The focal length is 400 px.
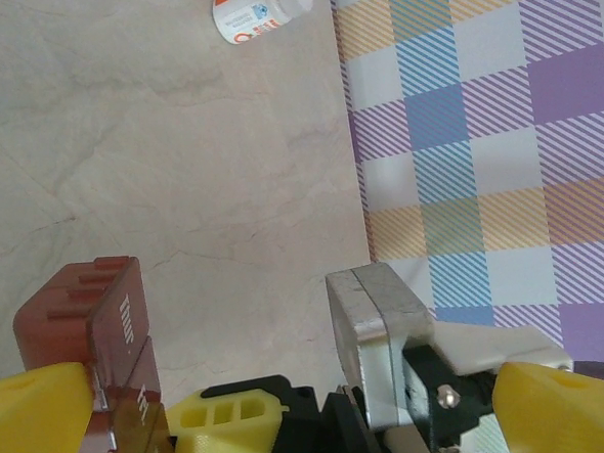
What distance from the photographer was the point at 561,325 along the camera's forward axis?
1.962 ft

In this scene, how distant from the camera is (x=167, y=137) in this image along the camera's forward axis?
29.4cm

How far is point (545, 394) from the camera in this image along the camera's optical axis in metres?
0.08

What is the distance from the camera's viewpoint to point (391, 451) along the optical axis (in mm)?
152

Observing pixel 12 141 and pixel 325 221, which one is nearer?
pixel 12 141

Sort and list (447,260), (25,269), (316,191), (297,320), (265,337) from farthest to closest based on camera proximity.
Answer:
(447,260) > (316,191) > (297,320) > (265,337) > (25,269)

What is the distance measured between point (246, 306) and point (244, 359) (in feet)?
0.15

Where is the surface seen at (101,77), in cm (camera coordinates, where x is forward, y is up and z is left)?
(25.1, 9.5, 12.7)

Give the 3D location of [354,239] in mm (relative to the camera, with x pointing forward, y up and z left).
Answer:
(599, -20, -78)

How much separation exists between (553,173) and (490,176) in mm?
81

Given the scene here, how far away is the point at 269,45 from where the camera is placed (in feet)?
1.46

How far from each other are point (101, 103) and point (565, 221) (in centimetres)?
60.5

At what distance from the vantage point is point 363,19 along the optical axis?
67.9 centimetres

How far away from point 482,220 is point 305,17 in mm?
396

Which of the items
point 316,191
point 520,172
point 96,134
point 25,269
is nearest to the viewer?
point 25,269

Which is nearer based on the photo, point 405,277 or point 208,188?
point 208,188

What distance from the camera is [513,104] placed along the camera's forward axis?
594 mm

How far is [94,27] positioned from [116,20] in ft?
0.07

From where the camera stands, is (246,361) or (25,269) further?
(246,361)

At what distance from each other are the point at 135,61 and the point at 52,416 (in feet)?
0.85

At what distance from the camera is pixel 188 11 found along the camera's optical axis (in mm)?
333

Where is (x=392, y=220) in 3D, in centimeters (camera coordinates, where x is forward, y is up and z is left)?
(69.4, 1.0, -15.5)

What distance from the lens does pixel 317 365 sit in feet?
1.48
